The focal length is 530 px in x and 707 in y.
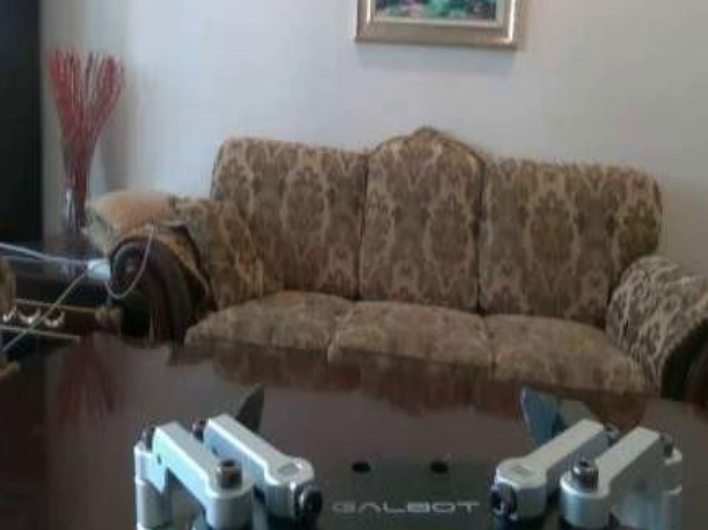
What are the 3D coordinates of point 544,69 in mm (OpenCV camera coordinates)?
(931, -722, 2543)

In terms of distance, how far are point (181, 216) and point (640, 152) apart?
2.119m

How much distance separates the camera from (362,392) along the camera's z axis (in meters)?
1.301

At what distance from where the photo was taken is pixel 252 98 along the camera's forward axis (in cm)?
279.8

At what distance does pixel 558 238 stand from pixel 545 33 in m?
0.805

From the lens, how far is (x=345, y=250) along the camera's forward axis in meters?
2.443

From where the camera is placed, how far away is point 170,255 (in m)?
1.991

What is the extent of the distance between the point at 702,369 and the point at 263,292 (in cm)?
162.3

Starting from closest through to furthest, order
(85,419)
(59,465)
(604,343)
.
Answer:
(59,465) → (85,419) → (604,343)

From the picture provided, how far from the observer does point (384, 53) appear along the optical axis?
2666 mm

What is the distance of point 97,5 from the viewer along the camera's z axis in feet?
9.497

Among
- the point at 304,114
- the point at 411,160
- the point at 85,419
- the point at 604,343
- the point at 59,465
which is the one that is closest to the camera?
the point at 59,465

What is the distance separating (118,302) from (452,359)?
125.6 cm

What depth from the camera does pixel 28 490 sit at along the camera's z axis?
0.863 meters

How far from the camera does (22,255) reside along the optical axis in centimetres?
238.8

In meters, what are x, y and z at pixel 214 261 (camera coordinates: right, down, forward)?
(-0.549, -0.014, 2.099)

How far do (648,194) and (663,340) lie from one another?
0.702 m

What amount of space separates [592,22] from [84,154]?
2.643 m

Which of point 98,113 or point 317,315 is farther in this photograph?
point 98,113

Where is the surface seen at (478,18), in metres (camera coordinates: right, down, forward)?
(0.618, -0.917, 2.566)

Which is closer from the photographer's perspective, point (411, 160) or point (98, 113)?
point (411, 160)

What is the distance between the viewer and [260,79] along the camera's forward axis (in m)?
2.782

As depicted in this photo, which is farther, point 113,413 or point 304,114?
point 304,114
